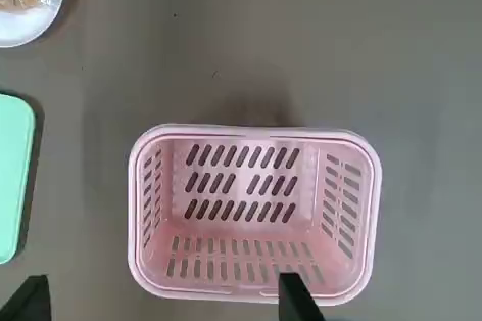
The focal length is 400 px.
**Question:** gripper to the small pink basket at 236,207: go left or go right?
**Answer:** right

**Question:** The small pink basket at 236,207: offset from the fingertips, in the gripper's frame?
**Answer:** 3.0 in to the right, then 3.9 in down, then 16.8 in forward

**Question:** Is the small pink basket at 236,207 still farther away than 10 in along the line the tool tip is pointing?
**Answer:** Yes

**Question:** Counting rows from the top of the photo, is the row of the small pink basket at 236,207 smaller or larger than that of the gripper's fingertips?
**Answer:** Smaller

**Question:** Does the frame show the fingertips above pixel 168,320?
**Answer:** Yes

